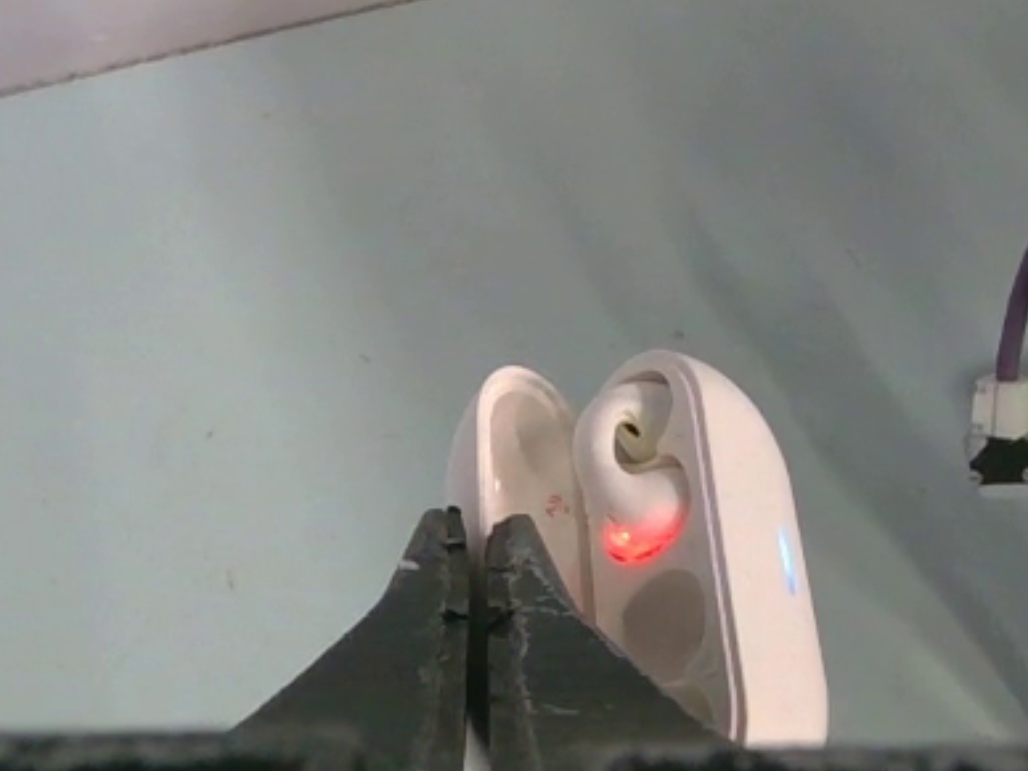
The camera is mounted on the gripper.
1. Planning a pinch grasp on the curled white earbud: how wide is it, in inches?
0.5
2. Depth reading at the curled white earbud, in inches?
5.9
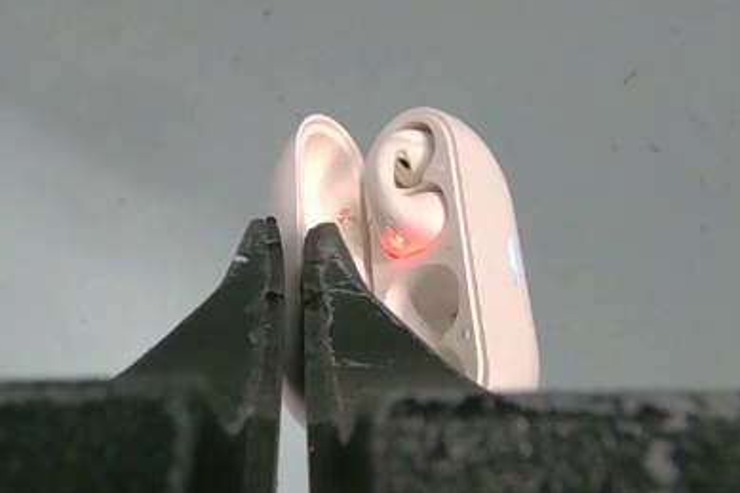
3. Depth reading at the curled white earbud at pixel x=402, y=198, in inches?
6.0
